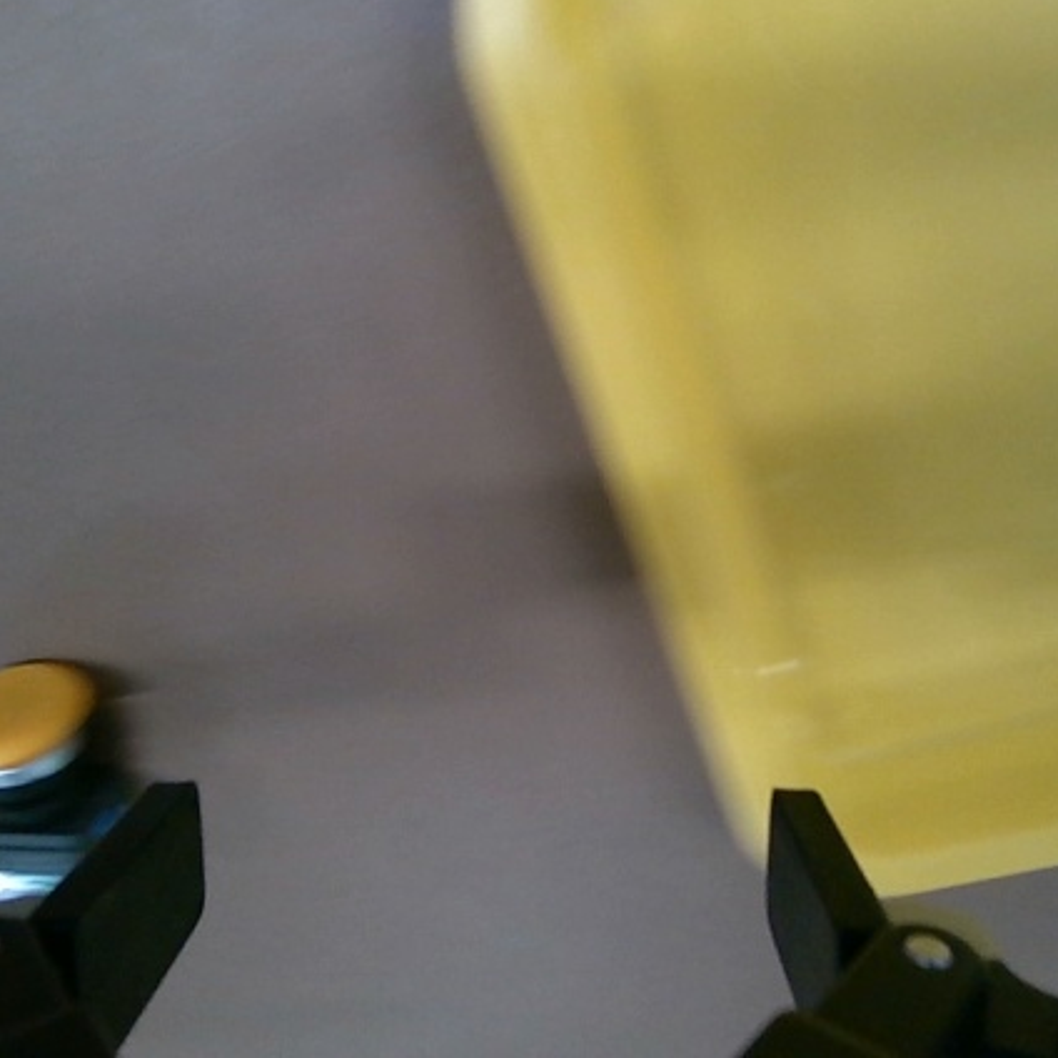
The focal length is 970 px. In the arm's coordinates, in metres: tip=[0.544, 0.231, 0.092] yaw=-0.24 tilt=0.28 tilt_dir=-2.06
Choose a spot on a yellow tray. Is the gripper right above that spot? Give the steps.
Yellow tray: pixel (929, 178)
Spot straight below the gripper: (542, 545)
Gap right in the image ≈ 0.087 m
Gap up in the image ≈ 0.095 m
Image right, in the arm's axes = (cos(yaw), sin(yaw)) = (cos(-0.24), sin(-0.24)) = (0.971, -0.238)
Image up, in the arm's axes = (-sin(yaw), cos(yaw)) = (0.238, 0.971)
Move = gap right * image right + gap up * image up = 0.087 * (0.971, -0.238) + 0.095 * (0.238, 0.971) = (0.107, 0.072) m
New position = tip + move = (0.544, 0.231) + (0.107, 0.072) = (0.651, 0.303) m
Length of the move = sqrt(0.107^2 + 0.072^2) = 0.129 m
Lined up (within 0.02 m)? 0.129 >= 0.02, so no
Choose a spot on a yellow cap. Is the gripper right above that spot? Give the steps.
Yellow cap: pixel (18, 714)
Spot straight below the gripper: (542, 545)
Gap right in the image ≈ -0.145 m
Gap up in the image ≈ -0.047 m
Image right, in the arm's axes = (cos(yaw), sin(yaw)) = (cos(-0.24), sin(-0.24)) = (0.971, -0.238)
Image up, in the arm's axes = (-sin(yaw), cos(yaw)) = (0.238, 0.971)
Move = gap right * image right + gap up * image up = -0.145 * (0.971, -0.238) + (-0.047) * (0.238, 0.971) = (-0.152, -0.011) m
New position = tip + move = (0.544, 0.231) + (-0.152, -0.011) = (0.392, 0.220) m
Length of the move = sqrt((-0.152)^2 + (-0.011)^2) = 0.152 m
Lined up (within 0.02 m)? 0.152 >= 0.02, so no
